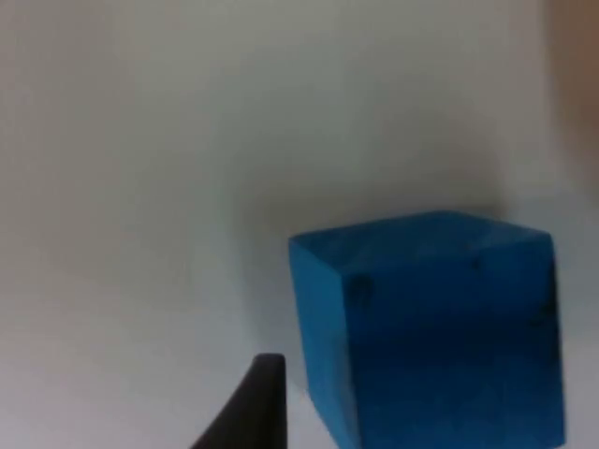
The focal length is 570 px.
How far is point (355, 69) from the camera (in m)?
0.161
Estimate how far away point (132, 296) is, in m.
0.155
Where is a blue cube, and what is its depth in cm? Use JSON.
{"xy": [430, 328], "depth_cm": 12.1}
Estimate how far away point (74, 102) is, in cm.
14.6
